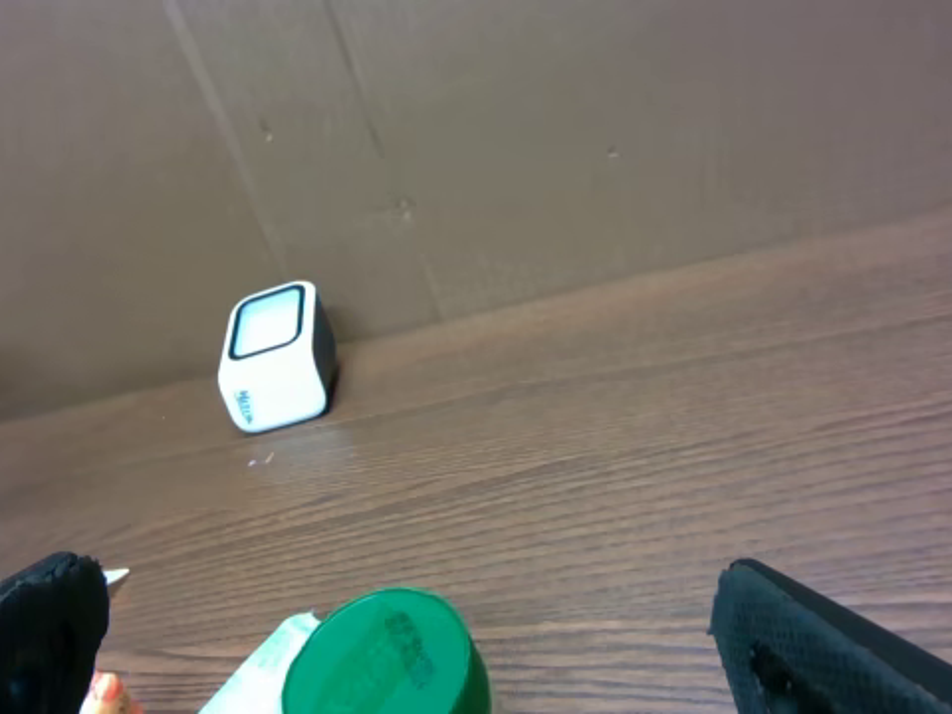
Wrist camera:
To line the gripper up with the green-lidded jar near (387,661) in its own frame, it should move 0.01 metres left and 0.11 metres down.
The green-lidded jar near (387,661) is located 0.13 metres from the end effector's fingertips.
